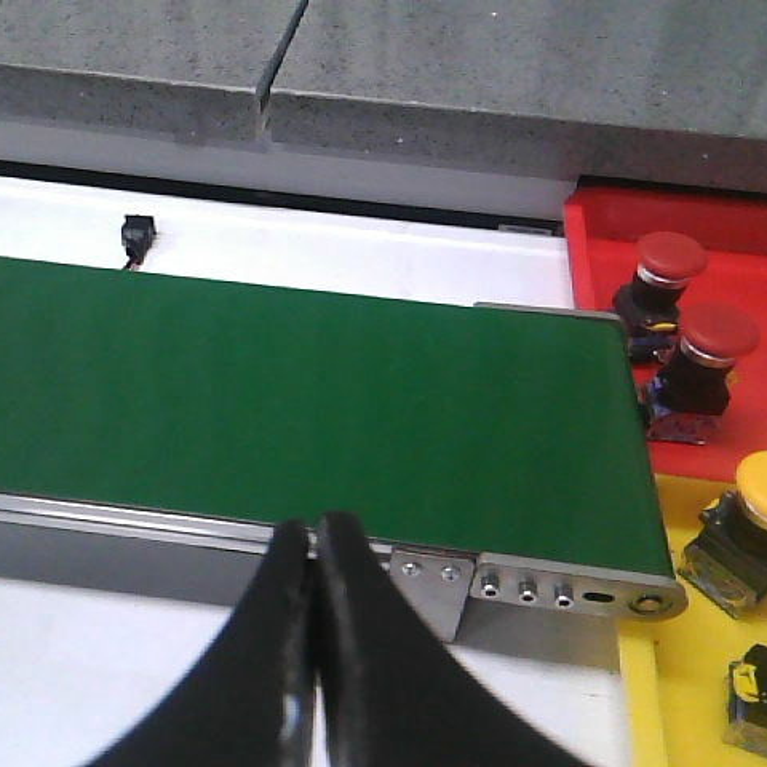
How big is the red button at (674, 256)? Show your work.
Physical size ~ 3.5 cm
Edge pixels: (639, 256), (707, 256)
Apparent size = 707 - 639 = 68 px
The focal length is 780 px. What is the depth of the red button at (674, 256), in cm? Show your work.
Depth = focal length * physical size / apparent size = 780 * 3.5 / 68 = 40.1 cm
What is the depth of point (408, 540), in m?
0.31
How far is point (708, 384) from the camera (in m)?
0.40
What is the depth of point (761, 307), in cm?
51.5
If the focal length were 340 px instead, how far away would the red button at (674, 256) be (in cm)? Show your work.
Depth = focal length * physical size / apparent size = 340 * 3.5 / 68 = 17.5 cm
